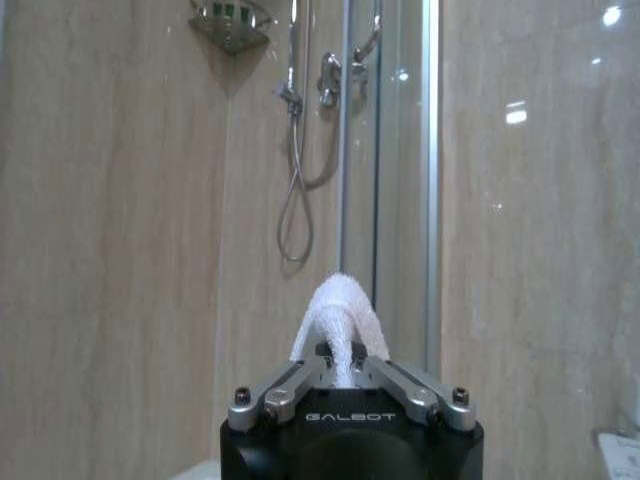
When the spot at (166, 224) and the spot at (533, 61) are compared by distance to the camera, the closer is the spot at (533, 61).
As far as I can tell, the spot at (46, 43) is 66.1cm from the camera.
From the lens, the spot at (184, 66) is about 90.6cm away.
The distance from the camera to the spot at (520, 158) is 64.9cm.
